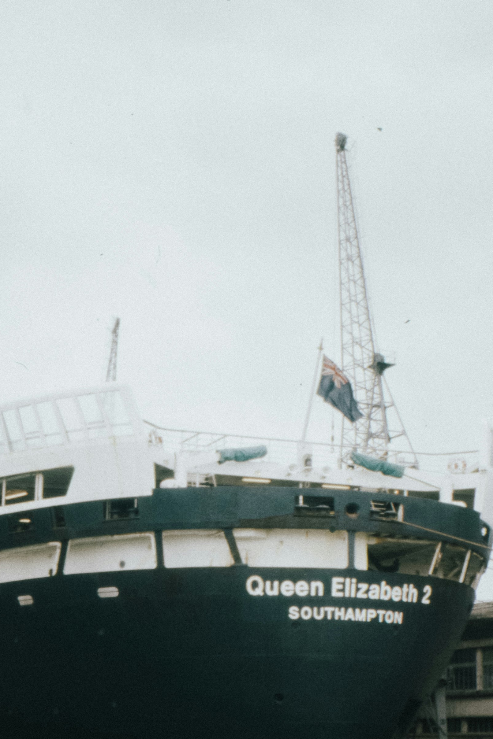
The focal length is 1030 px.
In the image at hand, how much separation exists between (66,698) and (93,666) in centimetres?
127

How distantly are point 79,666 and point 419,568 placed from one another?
413 inches

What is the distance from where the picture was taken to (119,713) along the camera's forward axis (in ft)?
84.3

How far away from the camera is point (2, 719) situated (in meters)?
27.7

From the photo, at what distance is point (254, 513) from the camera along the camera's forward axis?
2570 centimetres

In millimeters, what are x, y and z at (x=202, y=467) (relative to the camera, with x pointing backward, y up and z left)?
(-28339, -2738, 1226)

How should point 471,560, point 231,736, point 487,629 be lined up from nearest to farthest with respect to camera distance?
point 231,736
point 471,560
point 487,629

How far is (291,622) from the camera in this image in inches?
996

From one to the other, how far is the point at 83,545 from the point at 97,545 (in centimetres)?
38

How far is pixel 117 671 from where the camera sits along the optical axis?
25615mm

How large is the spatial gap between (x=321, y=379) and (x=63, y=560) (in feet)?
37.8

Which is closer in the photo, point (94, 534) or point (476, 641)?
point (94, 534)

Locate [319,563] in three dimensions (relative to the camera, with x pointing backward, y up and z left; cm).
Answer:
(-2613, -497, -186)

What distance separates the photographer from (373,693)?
2609 cm

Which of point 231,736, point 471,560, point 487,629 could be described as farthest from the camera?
point 487,629

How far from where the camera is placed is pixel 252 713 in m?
25.1

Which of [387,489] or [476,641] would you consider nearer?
[387,489]

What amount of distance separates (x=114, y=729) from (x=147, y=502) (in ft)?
18.9

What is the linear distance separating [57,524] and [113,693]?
4516 millimetres

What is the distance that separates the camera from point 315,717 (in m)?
25.4

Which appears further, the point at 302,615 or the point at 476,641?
the point at 476,641

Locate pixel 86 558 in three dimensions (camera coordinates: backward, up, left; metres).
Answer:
(-26.40, -4.89, 4.13)

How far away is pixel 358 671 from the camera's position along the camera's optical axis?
25.8 meters
